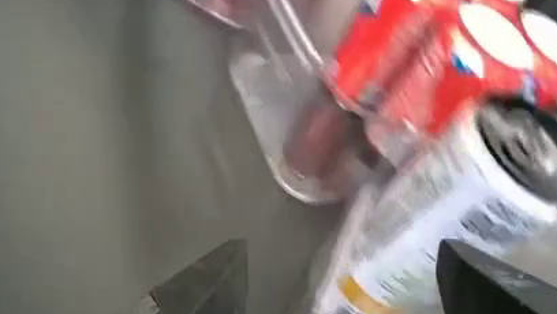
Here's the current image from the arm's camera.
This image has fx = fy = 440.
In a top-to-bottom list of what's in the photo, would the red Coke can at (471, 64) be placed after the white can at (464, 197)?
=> no
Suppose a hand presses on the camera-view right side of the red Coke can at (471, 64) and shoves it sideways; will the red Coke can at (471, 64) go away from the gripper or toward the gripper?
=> toward the gripper
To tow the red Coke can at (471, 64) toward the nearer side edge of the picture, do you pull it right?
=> yes
